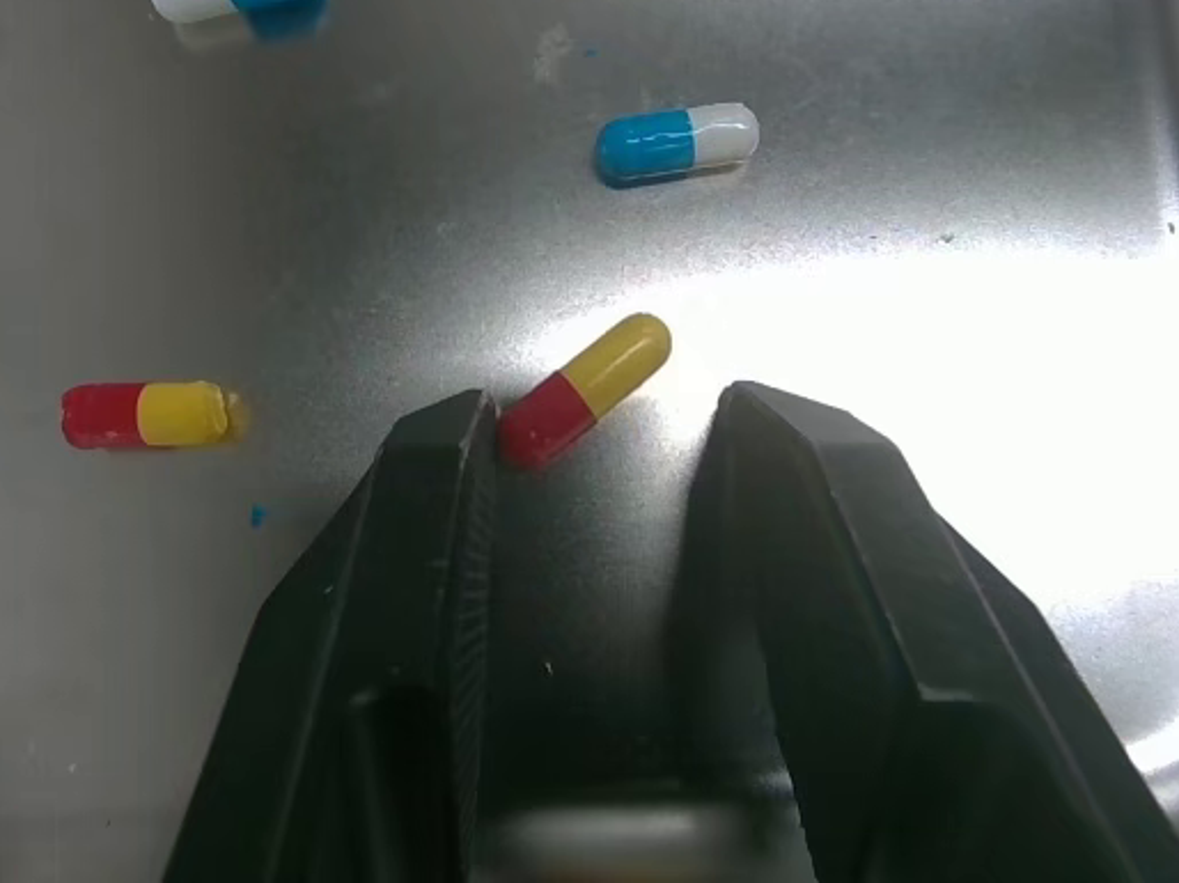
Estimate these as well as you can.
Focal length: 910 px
**Measured from the camera, what are the coordinates of the red-yellow capsule along x right, y down, z forward? Please use centimeters.**
(0.8, 0.3, 9.9)

